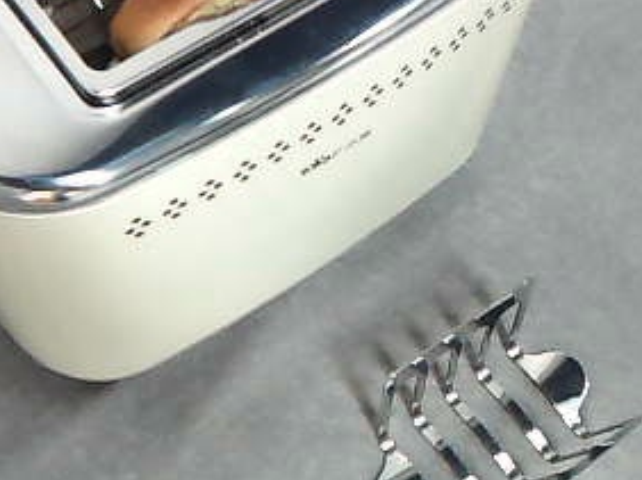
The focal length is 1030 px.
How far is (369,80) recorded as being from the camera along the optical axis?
34.7 cm

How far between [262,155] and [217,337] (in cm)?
15.4

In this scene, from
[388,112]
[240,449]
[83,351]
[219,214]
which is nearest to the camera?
[219,214]

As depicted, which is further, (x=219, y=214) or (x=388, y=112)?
(x=388, y=112)

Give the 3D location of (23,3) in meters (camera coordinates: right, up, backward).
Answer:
(-0.089, 0.070, -0.319)

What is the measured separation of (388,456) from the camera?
450mm

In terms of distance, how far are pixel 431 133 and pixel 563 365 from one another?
0.428 ft

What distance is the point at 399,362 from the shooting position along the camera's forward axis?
1.547ft

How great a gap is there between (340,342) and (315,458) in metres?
0.056

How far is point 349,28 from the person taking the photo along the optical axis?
12.77 inches

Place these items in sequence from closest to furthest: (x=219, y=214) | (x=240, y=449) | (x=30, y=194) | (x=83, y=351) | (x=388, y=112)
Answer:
(x=30, y=194), (x=219, y=214), (x=388, y=112), (x=83, y=351), (x=240, y=449)

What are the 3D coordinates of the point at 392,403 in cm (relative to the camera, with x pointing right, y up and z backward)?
(3.2, -7.4, -46.0)

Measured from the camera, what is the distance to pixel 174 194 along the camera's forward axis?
1.055 ft

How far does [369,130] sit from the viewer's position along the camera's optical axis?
0.380m

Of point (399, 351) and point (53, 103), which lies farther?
point (399, 351)

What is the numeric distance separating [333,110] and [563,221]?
206 millimetres

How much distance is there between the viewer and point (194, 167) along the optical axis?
0.315 meters

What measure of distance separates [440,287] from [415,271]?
0.014m

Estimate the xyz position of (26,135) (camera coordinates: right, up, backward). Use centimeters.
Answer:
(-8.4, 3.0, -30.0)

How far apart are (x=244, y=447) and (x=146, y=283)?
118 mm

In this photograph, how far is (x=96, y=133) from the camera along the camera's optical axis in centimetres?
30.1

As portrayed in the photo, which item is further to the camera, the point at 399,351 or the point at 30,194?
the point at 399,351

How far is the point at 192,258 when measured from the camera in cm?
36.5
